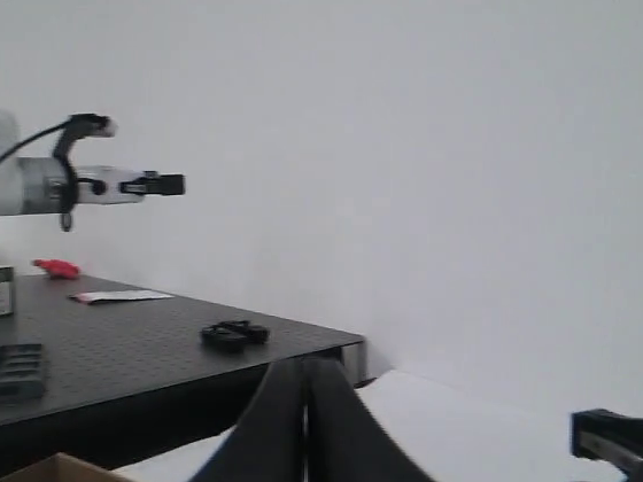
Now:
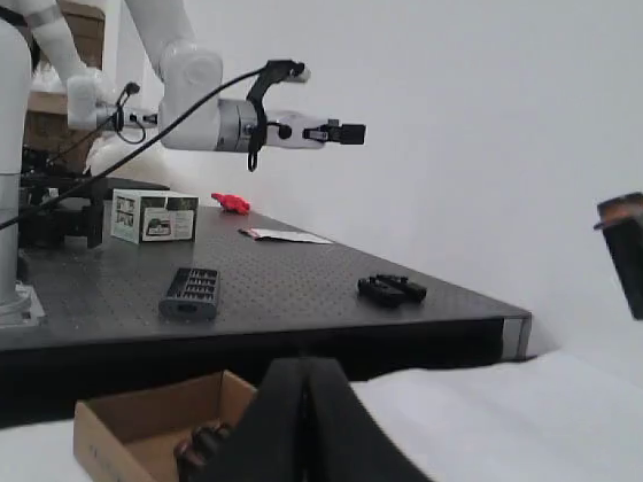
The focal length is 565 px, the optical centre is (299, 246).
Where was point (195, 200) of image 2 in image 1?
[10, 269]
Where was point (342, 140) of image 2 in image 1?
[162, 191]
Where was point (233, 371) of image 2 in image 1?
[68, 453]
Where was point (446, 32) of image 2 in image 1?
[255, 85]
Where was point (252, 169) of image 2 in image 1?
[67, 229]
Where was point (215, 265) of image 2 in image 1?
[40, 338]
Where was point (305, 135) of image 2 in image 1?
[122, 190]
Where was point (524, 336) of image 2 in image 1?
[361, 361]
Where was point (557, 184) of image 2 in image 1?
[369, 216]
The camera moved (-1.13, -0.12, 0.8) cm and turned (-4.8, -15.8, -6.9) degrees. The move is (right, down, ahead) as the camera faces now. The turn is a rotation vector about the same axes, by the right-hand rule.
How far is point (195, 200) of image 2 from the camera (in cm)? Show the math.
Match in image 1: (10, 269)
Lens distortion: small
Without the rotation = (10, 269) rotated by (4.8, 15.8, 6.9) degrees = (188, 199)
Disparity in x = 188 - 195 = -7 px, too small to triangulate
Estimated depth ≈ 116.3 cm
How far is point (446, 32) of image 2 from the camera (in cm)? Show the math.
Match in image 1: (255, 85)
Lens distortion: small
Without the rotation = (255, 85) rotated by (4.8, 15.8, 6.9) degrees = (437, 33)
Disparity in x = 437 - 446 = -9 px, too small to triangulate
Estimated depth ≈ 106.5 cm
